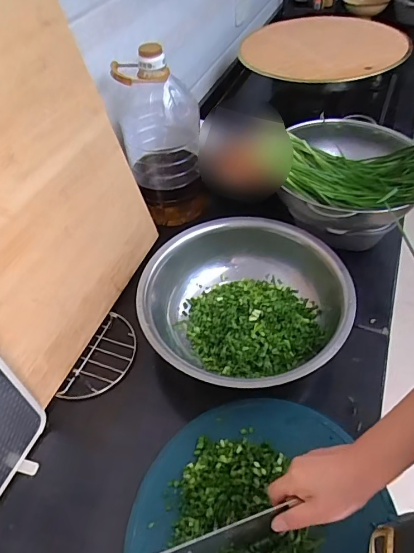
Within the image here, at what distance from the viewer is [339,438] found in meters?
0.597

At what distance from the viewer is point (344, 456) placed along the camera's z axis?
0.441m

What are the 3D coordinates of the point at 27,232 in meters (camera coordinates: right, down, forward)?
(-0.259, -0.063, 0.602)

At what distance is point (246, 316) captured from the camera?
2.278 feet

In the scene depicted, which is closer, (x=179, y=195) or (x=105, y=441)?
(x=105, y=441)

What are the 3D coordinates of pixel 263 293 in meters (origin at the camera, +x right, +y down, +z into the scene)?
(0.103, 0.031, 0.761)

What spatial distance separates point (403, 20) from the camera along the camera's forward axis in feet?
5.025

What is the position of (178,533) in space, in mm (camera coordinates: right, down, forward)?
(-36, 321, 525)

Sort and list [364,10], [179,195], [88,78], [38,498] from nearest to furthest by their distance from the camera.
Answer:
[38,498]
[88,78]
[179,195]
[364,10]

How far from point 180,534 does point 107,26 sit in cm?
81.3

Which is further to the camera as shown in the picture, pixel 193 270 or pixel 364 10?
pixel 364 10

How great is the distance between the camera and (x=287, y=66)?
1035 millimetres

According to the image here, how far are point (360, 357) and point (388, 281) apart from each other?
0.161 metres

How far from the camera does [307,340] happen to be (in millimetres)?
693

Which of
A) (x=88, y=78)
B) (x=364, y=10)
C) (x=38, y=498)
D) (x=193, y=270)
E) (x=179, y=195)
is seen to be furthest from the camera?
(x=364, y=10)

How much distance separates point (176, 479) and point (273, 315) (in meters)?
0.289

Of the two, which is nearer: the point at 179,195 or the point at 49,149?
the point at 49,149

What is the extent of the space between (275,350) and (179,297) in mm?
208

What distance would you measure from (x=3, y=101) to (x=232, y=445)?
553 mm

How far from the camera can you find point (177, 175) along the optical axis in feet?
2.838

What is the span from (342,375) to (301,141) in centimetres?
45.3

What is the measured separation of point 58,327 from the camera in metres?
0.667

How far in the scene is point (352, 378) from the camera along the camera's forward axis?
678 mm
